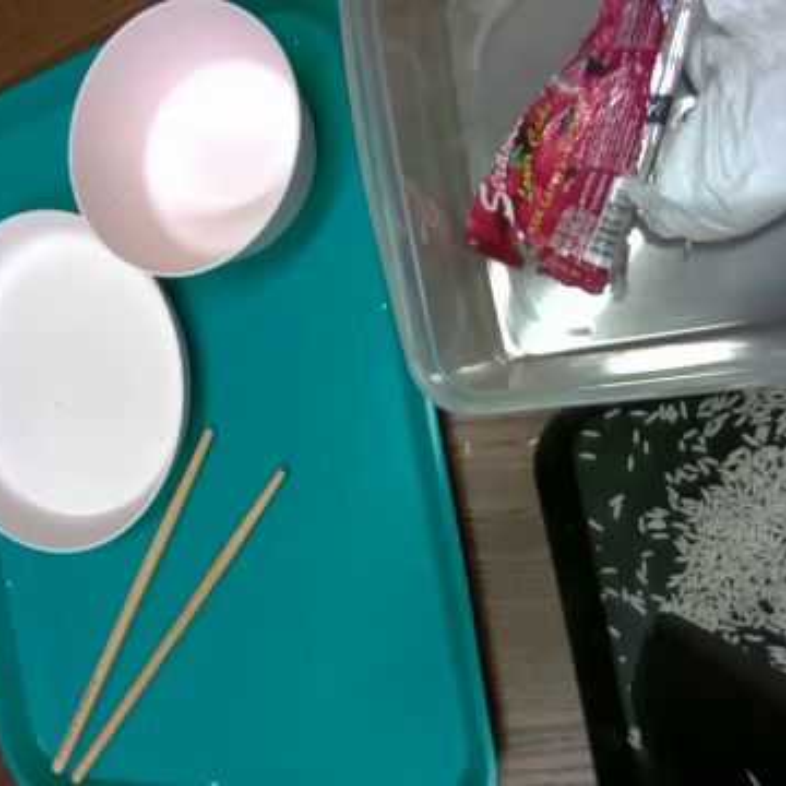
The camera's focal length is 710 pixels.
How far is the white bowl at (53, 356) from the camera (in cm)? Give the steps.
Physical span ≈ 18.5 cm
Opposite edges: (57, 212), (57, 551)
Span in the image = 551 - 212 = 339 px
Depth = focal length × physical span / span in the image = 710 × 18.5 / 339 = 38.7 cm
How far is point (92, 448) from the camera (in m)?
0.396
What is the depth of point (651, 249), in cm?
27.3
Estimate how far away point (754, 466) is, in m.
0.263
